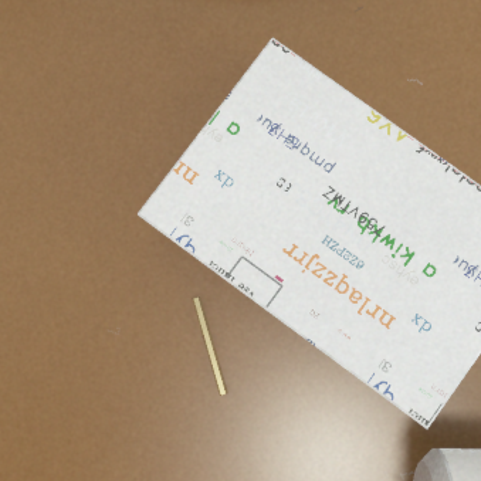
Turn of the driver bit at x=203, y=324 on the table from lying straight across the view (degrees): 74 deg
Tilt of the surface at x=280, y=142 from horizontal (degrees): 0 deg
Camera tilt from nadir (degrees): 7 deg
